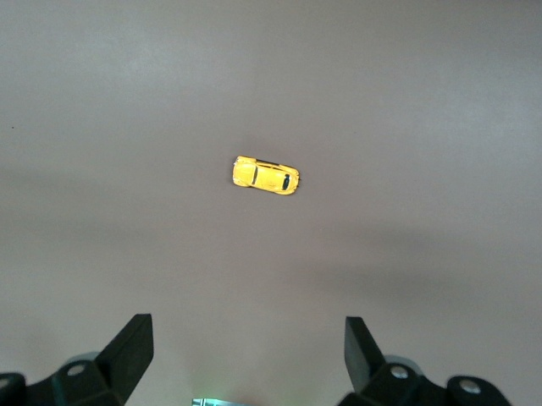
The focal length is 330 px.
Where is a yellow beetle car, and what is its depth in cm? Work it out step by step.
Position in the image: (269, 177)
Opposite edges: (233, 169), (298, 182)
Span in the image = sqrt((298 - 233)^2 + (182 - 169)^2) = 66 px
Physical span ≈ 10.6 cm
Distance from the camera = focal length * physical span / span in the image = 330 * 10.6 / 66 = 53.0 cm
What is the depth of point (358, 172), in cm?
54.1
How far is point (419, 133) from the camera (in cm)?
52.5
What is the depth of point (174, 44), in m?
0.505
